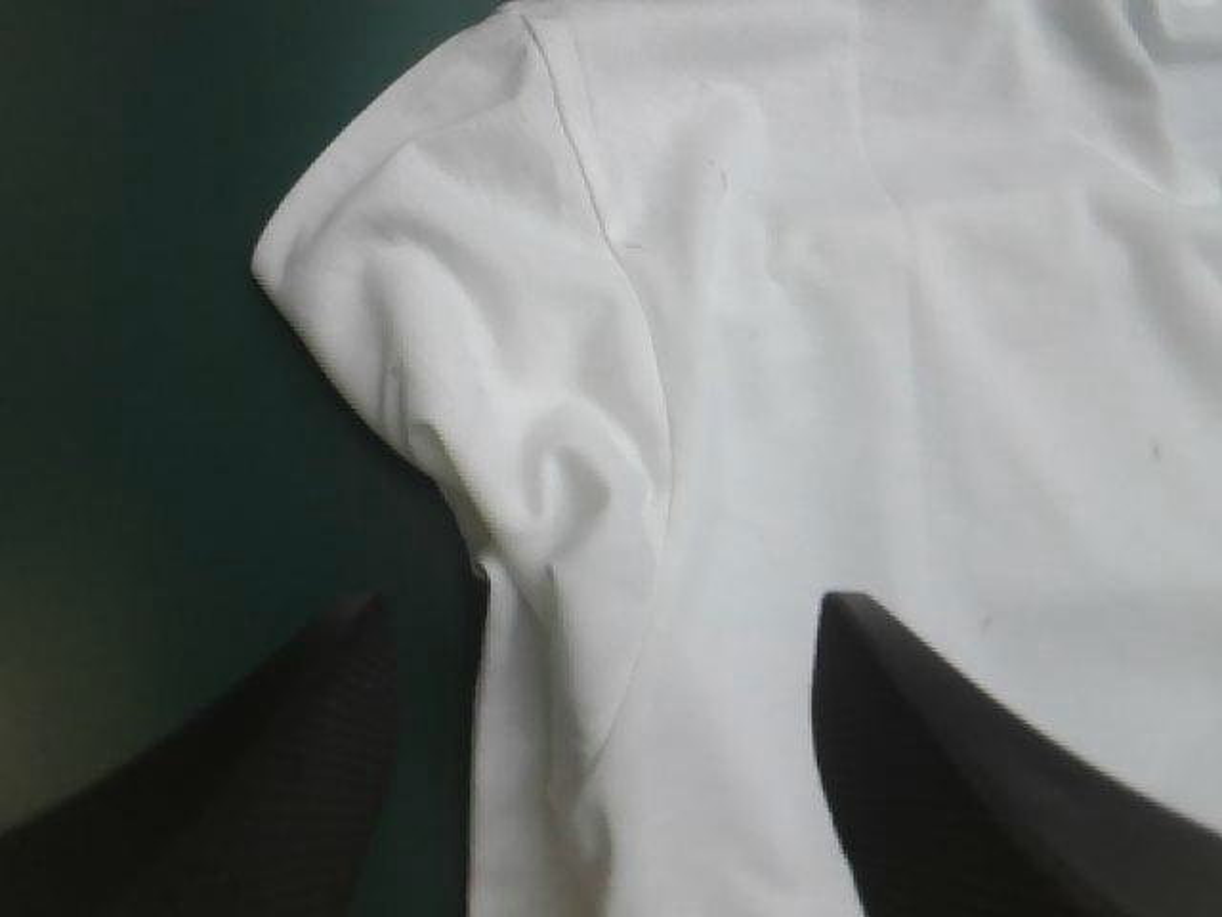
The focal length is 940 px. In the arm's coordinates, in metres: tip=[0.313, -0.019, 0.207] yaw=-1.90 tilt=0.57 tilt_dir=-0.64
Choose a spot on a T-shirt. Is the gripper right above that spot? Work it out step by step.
T-shirt: pixel (749, 306)
Where the gripper would land: (530, 625)
Gap right in the picture ≈ 0.062 m
Gap up in the picture ≈ 0.081 m
Picture right, in the arm's axes = (cos(yaw), sin(yaw)) = (cos(-1.90), sin(-1.90)) = (-0.323, -0.946)
Picture up, in the arm's axes = (-sin(yaw), cos(yaw)) = (0.946, -0.323)
Move = gap right * picture right + gap up * picture up = 0.062 * (-0.323, -0.946) + 0.081 * (0.946, -0.323) = (0.057, -0.085) m
Goal = tip + move = (0.313, -0.019) + (0.057, -0.085) = (0.370, -0.104) m
Distance to move = sqrt(0.057^2 + (-0.085)^2) = 0.102 m
Lined up (within 0.02 m)? 0.102 >= 0.02, so no
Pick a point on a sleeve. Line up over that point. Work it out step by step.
Sleeve: pixel (440, 262)
Where the gripper would land: (530, 625)
Gap right in the picture ≈ -0.020 m
Gap up in the picture ≈ 0.086 m
Picture right, in the arm's axes = (cos(yaw), sin(yaw)) = (cos(-1.90), sin(-1.90)) = (-0.323, -0.946)
Picture up, in the arm's axes = (-sin(yaw), cos(yaw)) = (0.946, -0.323)
Move = gap right * picture right + gap up * picture up = -0.020 * (-0.323, -0.946) + 0.086 * (0.946, -0.323) = (0.088, -0.009) m
Goal = tip + move = (0.313, -0.019) + (0.088, -0.009) = (0.401, -0.028) m
Distance to move = sqrt(0.088^2 + (-0.009)^2) = 0.088 m
Lined up to begin with (within 0.02 m)? 0.088 >= 0.02, so no
